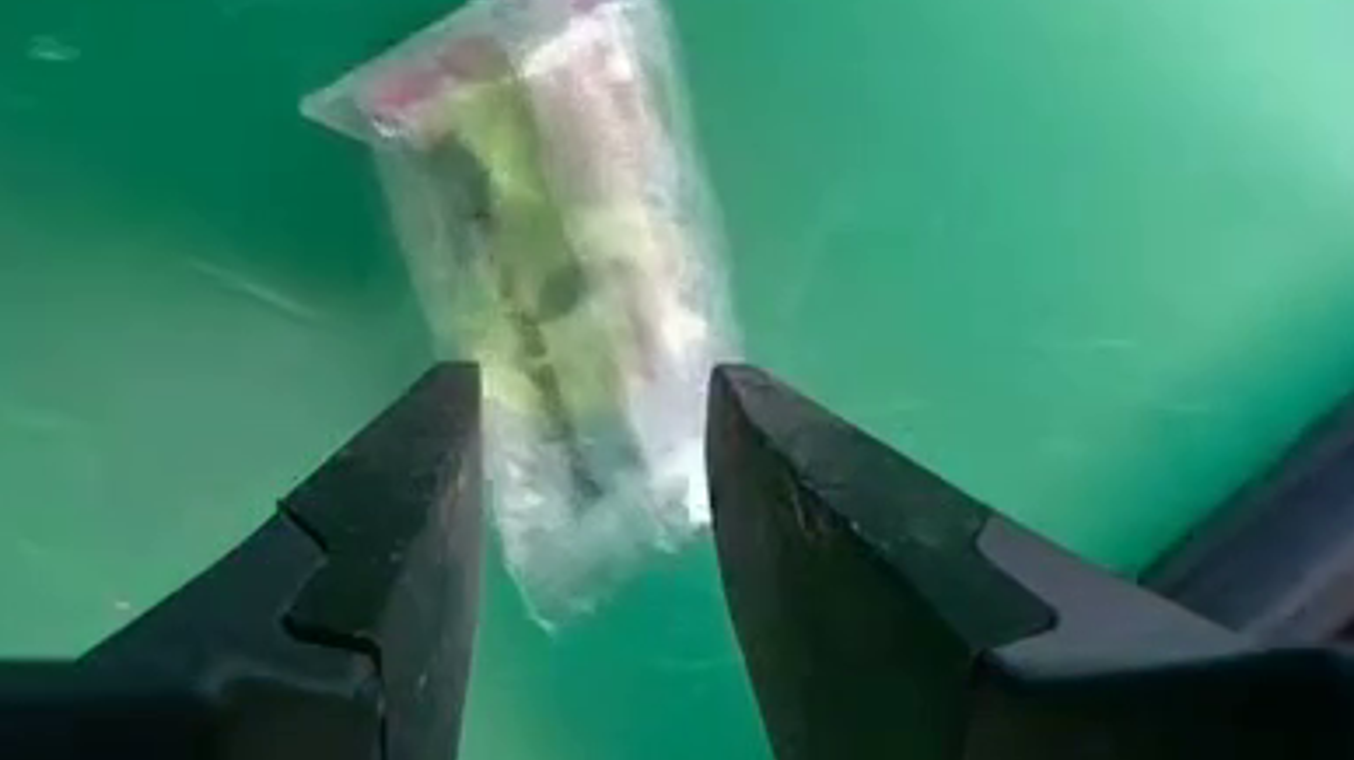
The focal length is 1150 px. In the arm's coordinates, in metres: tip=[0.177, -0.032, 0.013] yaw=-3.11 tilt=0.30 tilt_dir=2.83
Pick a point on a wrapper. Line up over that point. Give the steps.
Wrapper: at (586, 530)
Going straight down, the gripper lands at: (573, 340)
Offset right in the image ≈ 0.003 m
Offset up in the image ≈ -0.028 m
Image right, in the arm's axes = (cos(yaw), sin(yaw)) = (cos(-3.11), sin(-3.11)) = (-1.000, -0.032)
Image up, in the arm's axes = (-sin(yaw), cos(yaw)) = (0.032, -1.000)
Move = offset right · image right + offset up · image up = 0.003 · (-1.000, -0.032) + (-0.028) · (0.032, -1.000) = (-0.004, 0.028) m
New position = tip + move = (0.177, -0.032) + (-0.004, 0.028) = (0.173, -0.004) m
Length of the move = √((-0.004)² + 0.028²) = 0.028 m
Lined up before the move (within 0.02 m)? 0.028 ≥ 0.02, so no
